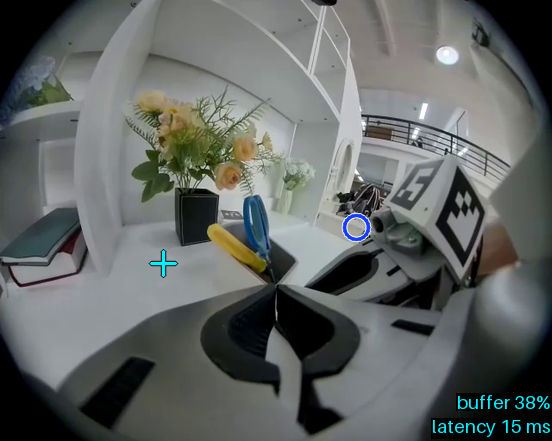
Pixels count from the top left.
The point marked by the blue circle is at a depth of 95 cm.
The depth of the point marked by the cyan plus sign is 19 cm.
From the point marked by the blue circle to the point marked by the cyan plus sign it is 115 cm.
